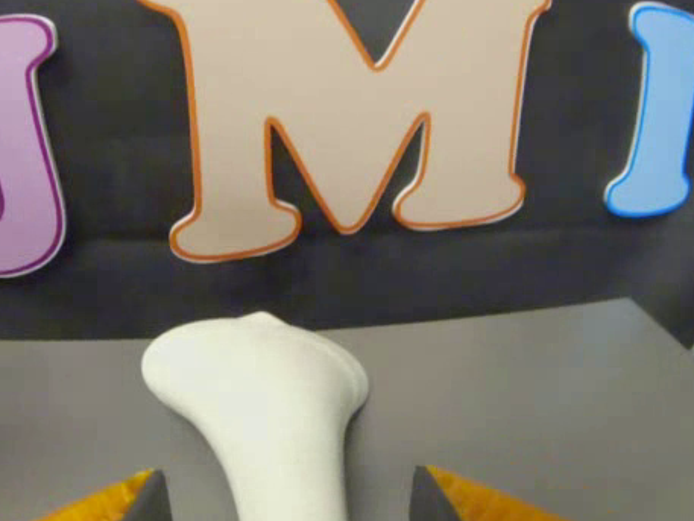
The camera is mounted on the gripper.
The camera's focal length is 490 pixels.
the grey tabletop at (x=582, y=394) distance to camera: 31 centimeters
depth at the point at (x=629, y=441): 27 centimeters
the point at (x=658, y=82) / the point at (x=184, y=217) distance: 55 centimeters
the point at (x=658, y=82) depth value: 45 centimeters
camera range to the point at (x=32, y=233): 41 centimeters
